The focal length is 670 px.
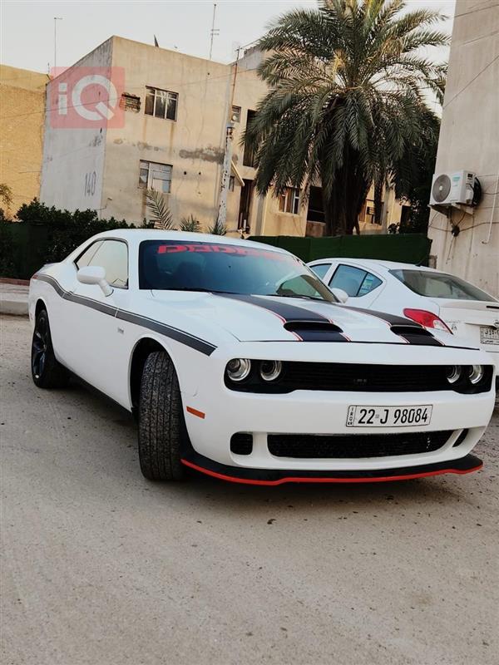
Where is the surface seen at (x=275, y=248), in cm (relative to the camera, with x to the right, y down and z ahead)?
(21, -66, 530)

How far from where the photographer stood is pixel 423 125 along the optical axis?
19062 millimetres

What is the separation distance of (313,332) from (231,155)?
2884cm

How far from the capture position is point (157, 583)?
264 cm

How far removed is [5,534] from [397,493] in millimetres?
2146

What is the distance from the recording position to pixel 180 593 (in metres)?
2.57

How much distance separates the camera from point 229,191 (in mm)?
31750

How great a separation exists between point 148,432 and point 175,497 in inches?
14.7

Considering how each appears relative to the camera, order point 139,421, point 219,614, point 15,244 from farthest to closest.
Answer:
point 15,244
point 139,421
point 219,614

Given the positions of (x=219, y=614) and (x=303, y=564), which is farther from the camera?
(x=303, y=564)

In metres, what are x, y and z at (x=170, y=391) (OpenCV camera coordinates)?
(-0.42, 0.31, 3.54)

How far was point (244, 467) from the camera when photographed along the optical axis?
10.8 ft

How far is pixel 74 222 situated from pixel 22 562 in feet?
58.5

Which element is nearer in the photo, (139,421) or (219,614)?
(219,614)

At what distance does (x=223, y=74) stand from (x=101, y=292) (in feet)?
93.2

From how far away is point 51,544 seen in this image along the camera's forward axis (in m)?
2.93

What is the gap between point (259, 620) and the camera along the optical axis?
2.41m

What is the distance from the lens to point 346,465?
3.39 m

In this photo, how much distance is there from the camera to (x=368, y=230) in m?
37.2

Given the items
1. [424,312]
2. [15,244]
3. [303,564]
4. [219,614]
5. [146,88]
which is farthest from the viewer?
[146,88]

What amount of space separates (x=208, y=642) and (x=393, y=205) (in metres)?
38.8

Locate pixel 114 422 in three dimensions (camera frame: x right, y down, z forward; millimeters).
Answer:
(-1016, 678, 5074)

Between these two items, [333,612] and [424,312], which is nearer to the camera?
[333,612]
